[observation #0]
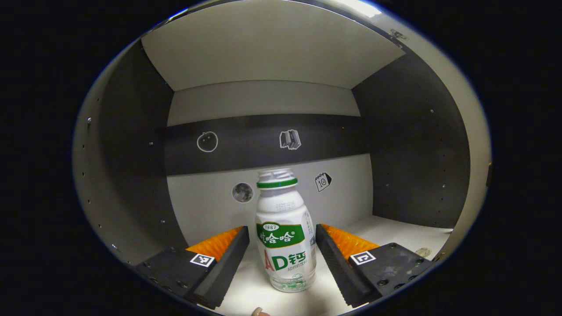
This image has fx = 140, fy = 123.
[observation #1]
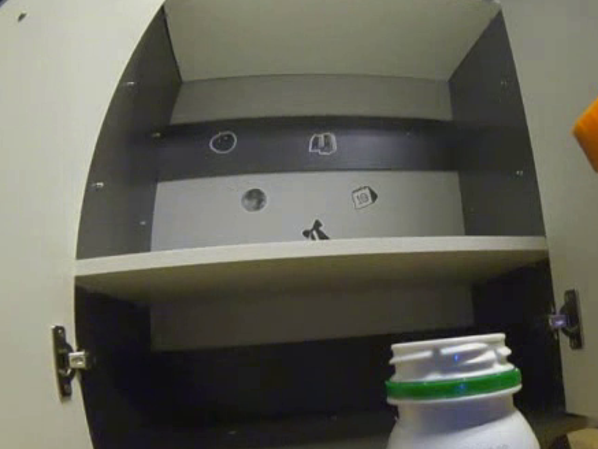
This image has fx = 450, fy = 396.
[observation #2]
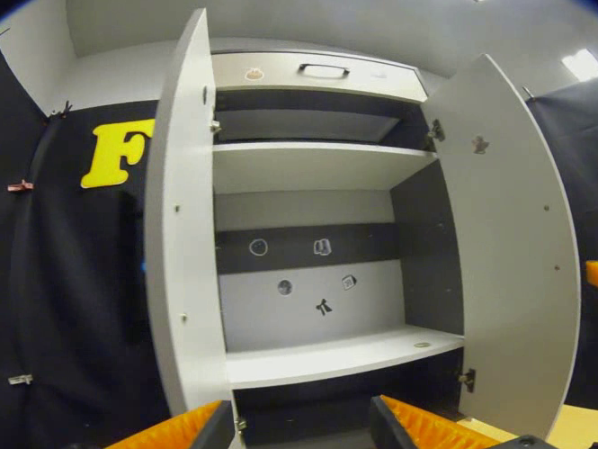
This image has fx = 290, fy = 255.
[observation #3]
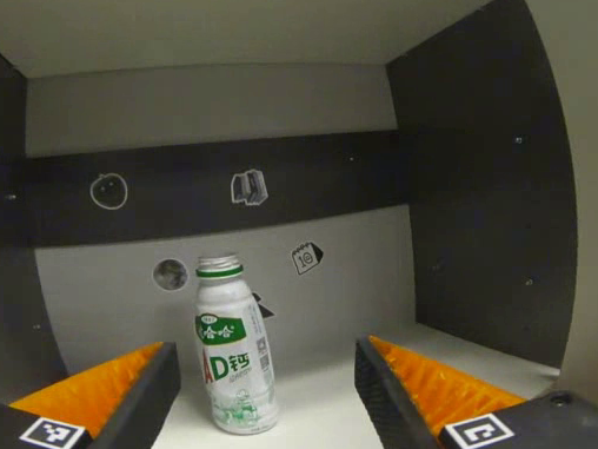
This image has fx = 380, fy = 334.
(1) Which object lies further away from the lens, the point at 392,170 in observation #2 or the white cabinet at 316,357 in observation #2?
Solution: The point at 392,170 in observation #2.
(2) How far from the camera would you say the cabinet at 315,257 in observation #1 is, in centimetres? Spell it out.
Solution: Thirty-eight centimetres.
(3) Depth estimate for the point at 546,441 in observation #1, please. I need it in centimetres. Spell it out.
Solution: Thirty-one centimetres.
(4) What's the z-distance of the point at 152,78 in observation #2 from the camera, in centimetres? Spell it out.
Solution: One hundred sixteen centimetres.
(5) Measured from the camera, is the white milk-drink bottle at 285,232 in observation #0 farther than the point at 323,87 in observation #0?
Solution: Nope.
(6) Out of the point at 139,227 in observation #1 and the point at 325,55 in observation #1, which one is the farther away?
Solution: The point at 325,55 in observation #1.
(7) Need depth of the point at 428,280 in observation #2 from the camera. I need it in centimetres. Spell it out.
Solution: Sixty-six centimetres.
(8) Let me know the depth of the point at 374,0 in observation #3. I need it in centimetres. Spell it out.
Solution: Thirty centimetres.
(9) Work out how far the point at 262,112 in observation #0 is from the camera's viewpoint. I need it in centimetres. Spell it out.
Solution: Twenty-seven centimetres.
